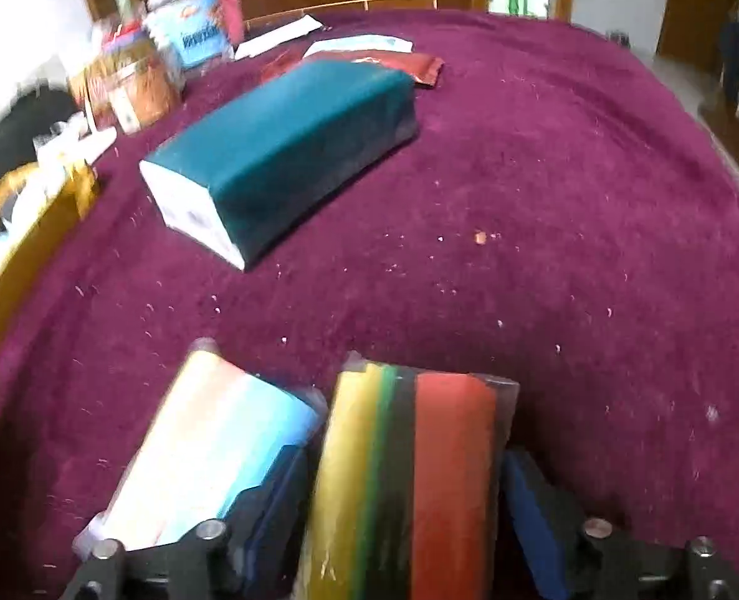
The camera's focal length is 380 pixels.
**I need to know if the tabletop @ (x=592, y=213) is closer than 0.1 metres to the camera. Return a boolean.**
False

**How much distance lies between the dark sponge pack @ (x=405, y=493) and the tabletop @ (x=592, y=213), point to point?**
~0.191 metres.

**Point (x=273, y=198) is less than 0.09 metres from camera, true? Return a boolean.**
False

